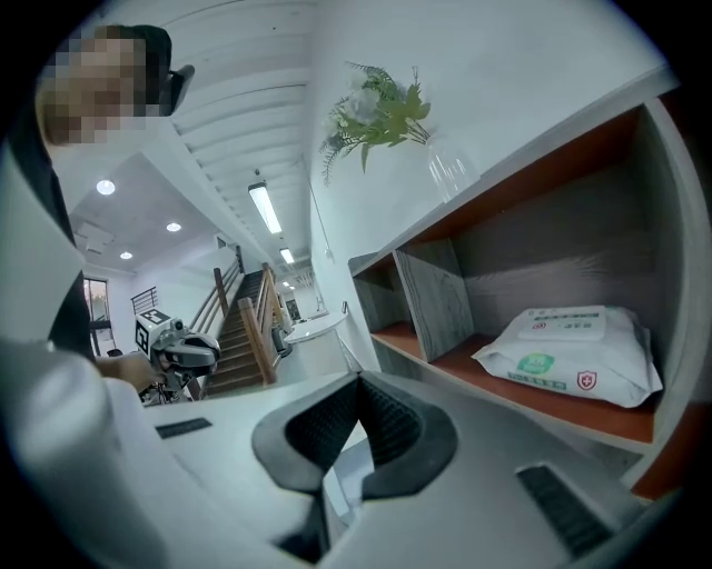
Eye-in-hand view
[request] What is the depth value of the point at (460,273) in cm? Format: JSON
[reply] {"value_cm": 30}
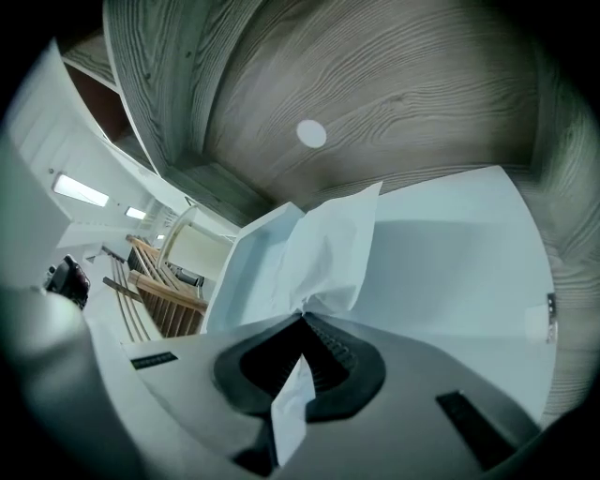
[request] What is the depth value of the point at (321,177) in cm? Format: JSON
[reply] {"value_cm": 27}
